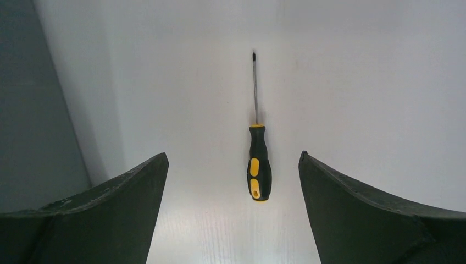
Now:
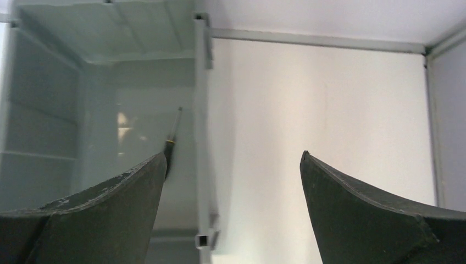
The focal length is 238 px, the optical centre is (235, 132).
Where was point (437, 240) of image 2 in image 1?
on the gripper
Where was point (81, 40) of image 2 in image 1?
out of view
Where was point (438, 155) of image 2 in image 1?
out of view
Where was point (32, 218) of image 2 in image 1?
on the gripper
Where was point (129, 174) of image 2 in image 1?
on the gripper
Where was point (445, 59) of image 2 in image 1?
out of view
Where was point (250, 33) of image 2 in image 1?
out of view
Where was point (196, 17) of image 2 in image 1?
out of view
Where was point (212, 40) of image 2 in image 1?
out of view
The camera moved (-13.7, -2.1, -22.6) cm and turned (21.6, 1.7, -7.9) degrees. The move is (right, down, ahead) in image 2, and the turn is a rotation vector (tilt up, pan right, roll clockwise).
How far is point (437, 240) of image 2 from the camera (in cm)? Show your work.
Match in image 1: it moves with the camera, so can't triangulate
Estimated depth ≈ 5.2 cm
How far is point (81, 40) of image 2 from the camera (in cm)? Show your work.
Match in image 1: out of view, so can't triangulate
Estimated depth ≈ 44.3 cm
